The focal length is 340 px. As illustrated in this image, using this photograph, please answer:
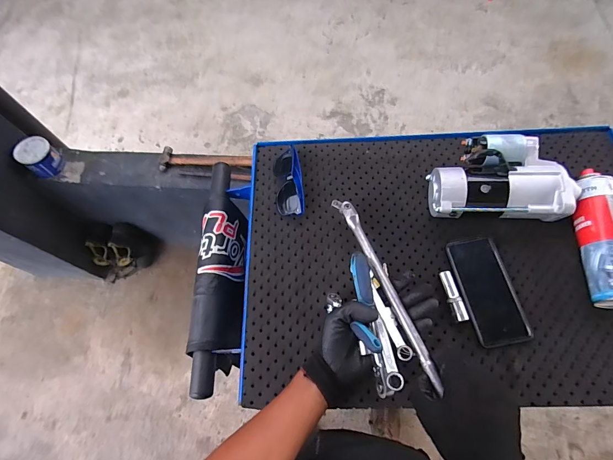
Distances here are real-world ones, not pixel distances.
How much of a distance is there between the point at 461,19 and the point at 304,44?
42.13 inches

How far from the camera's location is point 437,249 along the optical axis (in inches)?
22.52

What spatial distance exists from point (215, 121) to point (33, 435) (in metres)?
1.70

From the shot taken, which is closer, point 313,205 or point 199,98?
point 313,205

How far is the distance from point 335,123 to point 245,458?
1.83 m

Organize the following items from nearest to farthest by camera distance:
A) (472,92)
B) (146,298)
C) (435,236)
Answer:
(435,236)
(146,298)
(472,92)

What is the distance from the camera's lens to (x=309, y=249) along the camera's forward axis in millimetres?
576

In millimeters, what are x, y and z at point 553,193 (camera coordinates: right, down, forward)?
(373, -55, 513)

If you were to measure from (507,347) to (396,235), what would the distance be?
0.23 meters

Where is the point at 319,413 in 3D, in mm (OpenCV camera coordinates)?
(16, 236, 436)

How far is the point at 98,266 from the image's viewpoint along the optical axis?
1520 mm

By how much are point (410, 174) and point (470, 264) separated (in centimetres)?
19.4

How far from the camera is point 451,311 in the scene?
52.2cm

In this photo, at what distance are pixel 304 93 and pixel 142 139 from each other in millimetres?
998

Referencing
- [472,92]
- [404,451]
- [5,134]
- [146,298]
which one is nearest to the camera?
[404,451]

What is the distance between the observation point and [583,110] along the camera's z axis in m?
1.84

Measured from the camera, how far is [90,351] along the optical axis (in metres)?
1.46

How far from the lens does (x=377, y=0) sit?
7.917 ft

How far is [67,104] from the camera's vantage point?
2221mm

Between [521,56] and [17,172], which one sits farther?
[521,56]

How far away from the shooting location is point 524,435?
1.28 meters

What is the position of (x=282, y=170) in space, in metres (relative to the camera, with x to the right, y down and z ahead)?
(-0.047, -0.115, 0.650)
